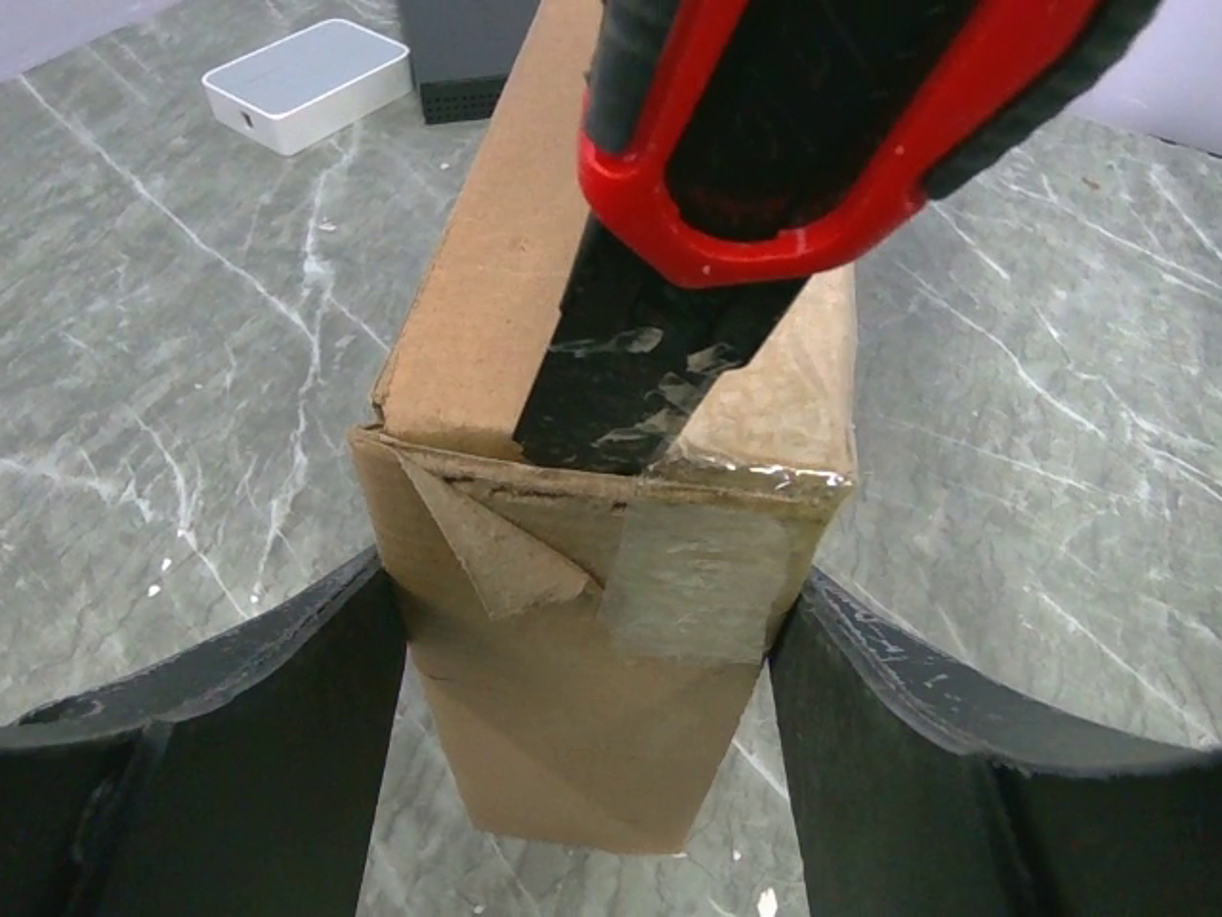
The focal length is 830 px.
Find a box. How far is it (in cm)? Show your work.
Position in the image: (287, 94)
Edges: (224, 124), (401, 46)
Span in pixels = √((401 − 224)² + (124 − 46)²) = 193 px
Physical span ≈ 11.2 cm
Distance = focal length × physical span / span in pixels = 830 × 11.2 / 193 = 48.2 cm
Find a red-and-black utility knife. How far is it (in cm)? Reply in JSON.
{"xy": [793, 115], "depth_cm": 5.7}
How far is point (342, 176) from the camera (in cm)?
44.1
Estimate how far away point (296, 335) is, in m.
0.366
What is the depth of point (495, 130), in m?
0.135
